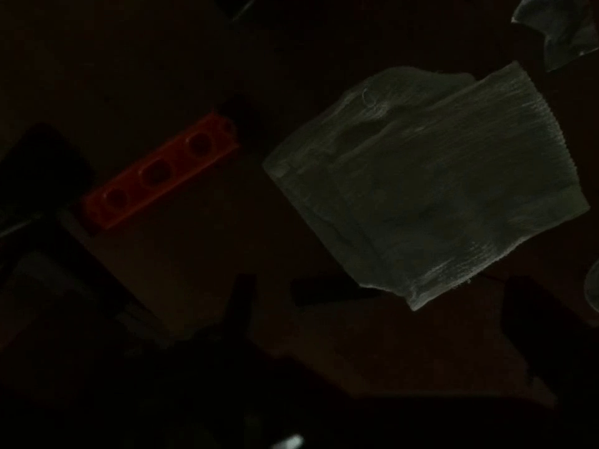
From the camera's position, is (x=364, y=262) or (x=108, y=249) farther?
(x=108, y=249)

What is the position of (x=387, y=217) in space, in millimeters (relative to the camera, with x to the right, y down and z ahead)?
(81, -7, 424)

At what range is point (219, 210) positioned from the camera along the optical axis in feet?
1.572

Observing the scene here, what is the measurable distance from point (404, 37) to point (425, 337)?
307 millimetres

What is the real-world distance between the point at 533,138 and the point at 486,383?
278mm

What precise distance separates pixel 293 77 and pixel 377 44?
0.079 metres

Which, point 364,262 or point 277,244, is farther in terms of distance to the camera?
point 277,244

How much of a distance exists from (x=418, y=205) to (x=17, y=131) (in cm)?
41.5

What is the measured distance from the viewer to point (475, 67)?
39.9cm

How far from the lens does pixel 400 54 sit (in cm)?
40.3

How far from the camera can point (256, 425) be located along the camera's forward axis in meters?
0.096

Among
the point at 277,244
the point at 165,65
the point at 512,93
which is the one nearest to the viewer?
the point at 512,93

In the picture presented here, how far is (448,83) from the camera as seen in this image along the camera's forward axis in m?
0.392

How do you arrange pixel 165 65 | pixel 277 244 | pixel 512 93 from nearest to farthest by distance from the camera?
pixel 512 93 → pixel 165 65 → pixel 277 244

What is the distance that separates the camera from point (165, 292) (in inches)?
20.56

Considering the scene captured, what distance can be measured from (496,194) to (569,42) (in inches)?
5.34

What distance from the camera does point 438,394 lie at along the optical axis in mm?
528

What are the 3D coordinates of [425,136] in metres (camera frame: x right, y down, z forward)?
(0.111, -0.077, 0.402)

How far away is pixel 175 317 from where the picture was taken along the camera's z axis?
1.748ft

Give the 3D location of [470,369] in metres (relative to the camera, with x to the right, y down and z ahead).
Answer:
(0.189, 0.160, 0.507)

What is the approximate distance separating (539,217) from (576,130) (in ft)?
0.270

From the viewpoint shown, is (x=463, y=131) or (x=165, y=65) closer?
(x=463, y=131)

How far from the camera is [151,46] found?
0.431m
